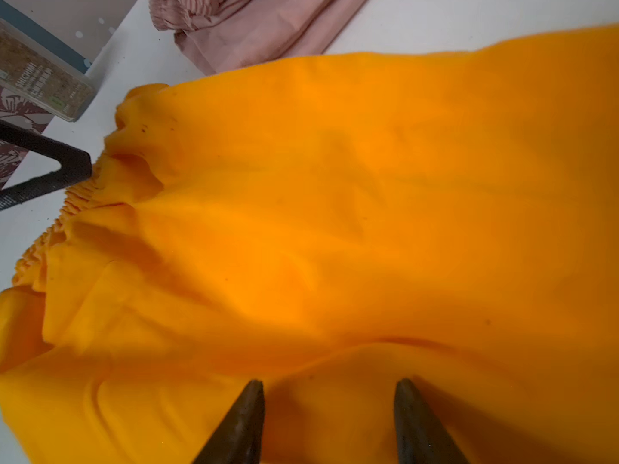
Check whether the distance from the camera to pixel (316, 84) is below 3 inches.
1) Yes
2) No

2

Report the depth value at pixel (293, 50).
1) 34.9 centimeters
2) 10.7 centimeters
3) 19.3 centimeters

3

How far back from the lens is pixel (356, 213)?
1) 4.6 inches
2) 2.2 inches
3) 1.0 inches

1

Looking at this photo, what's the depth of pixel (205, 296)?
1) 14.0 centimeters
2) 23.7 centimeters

1

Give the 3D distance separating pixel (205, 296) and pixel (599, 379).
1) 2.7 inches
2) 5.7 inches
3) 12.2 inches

2

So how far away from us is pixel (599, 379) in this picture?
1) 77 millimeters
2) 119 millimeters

1

